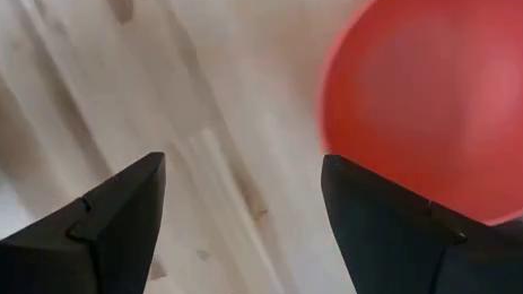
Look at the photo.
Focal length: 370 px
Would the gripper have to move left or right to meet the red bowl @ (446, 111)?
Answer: right
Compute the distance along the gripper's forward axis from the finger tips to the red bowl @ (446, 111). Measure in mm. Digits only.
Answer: 130
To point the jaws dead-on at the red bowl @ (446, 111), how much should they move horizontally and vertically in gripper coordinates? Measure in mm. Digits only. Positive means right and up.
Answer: [142, -29]
